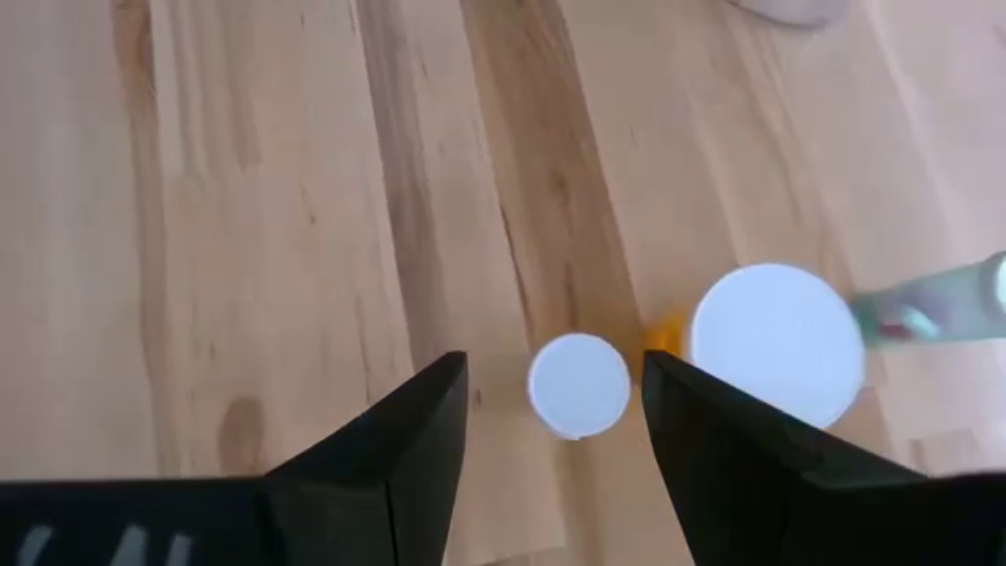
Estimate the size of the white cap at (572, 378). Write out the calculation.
True size ≈ 2.6 cm
Edge pixels: (542, 348), (616, 422)
Apparent size = √((616 − 542)² + (422 − 348)²) = 105 px
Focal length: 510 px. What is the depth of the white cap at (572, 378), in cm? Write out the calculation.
Distance = focal length × true size ÷ apparent size = 510 × 2.6 ÷ 105 = 12.6 cm
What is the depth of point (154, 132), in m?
0.205
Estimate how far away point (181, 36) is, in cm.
21.3
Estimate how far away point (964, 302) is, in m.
0.148
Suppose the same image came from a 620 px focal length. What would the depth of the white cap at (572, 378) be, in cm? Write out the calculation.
Distance = focal length × true size ÷ apparent size = 620 × 2.6 ÷ 105 = 15.4 cm
